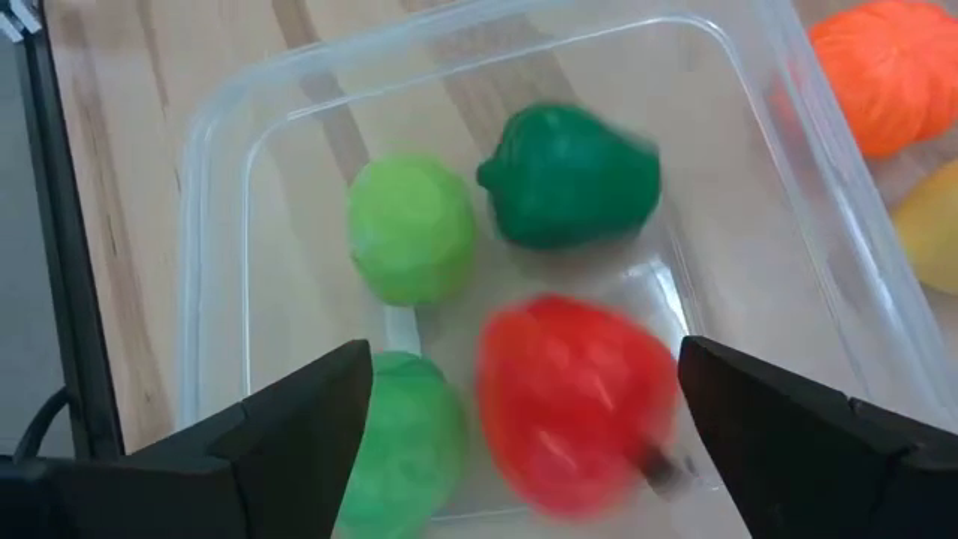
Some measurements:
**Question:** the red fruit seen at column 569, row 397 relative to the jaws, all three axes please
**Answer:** Head 1.2 cm right, 1.8 cm down and 1.0 cm forward.

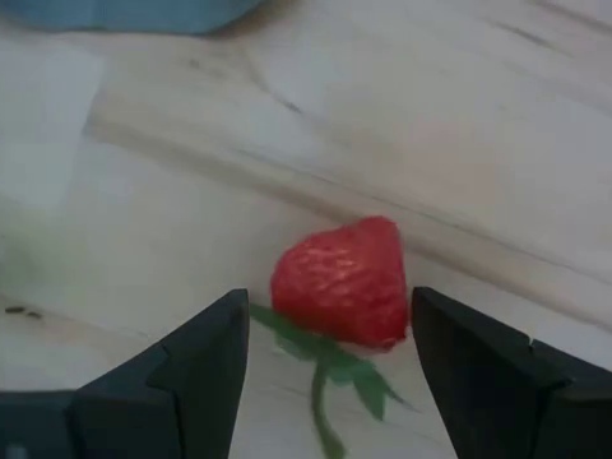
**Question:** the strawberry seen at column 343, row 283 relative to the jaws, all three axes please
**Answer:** Head 0.2 cm right, 1.0 cm up and 0.9 cm back.

